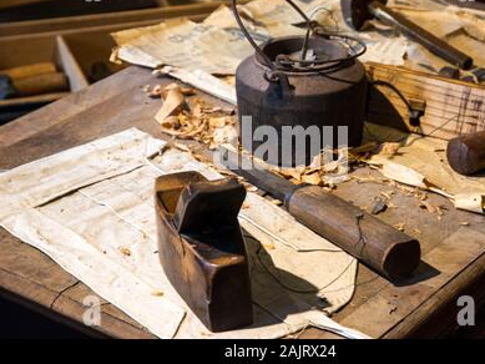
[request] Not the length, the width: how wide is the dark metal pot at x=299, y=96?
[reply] 0.18 m
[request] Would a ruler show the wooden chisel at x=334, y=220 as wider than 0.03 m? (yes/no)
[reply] yes
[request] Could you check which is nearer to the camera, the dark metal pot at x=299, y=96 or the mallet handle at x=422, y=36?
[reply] the dark metal pot
